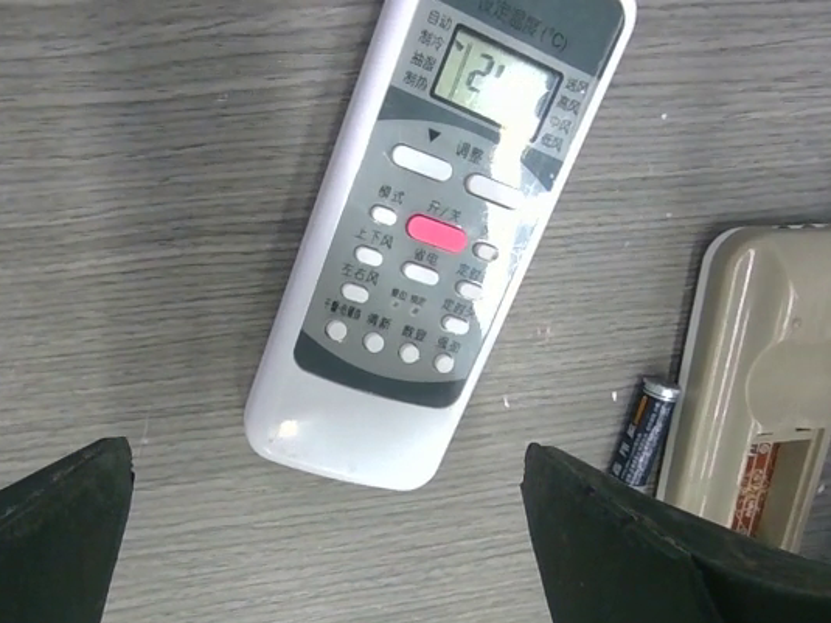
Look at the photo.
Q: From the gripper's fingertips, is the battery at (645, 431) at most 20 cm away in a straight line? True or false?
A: true
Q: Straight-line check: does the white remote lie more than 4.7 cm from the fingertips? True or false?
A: true
